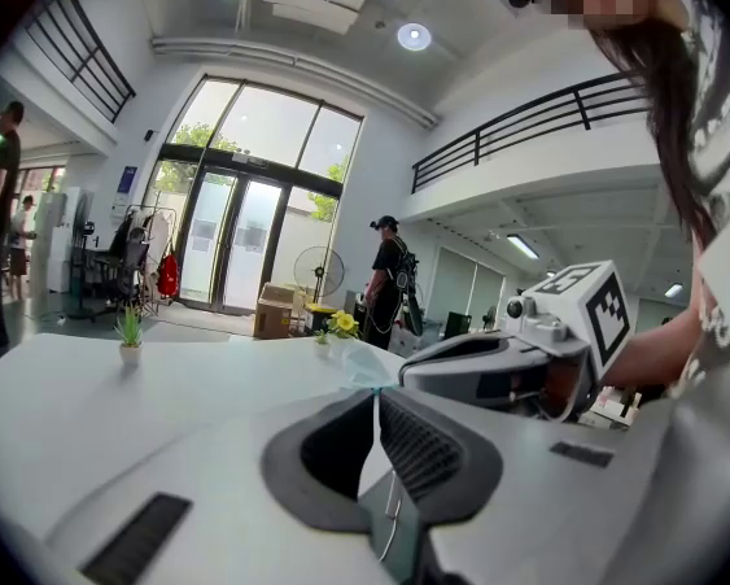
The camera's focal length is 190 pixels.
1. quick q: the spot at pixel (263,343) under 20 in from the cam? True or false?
False
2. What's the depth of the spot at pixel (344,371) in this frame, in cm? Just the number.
57
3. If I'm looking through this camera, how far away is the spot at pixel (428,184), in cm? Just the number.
327
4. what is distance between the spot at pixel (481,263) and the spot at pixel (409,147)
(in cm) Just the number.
347
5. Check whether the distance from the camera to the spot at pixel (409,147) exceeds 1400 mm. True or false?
True
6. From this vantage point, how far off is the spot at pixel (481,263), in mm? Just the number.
4789
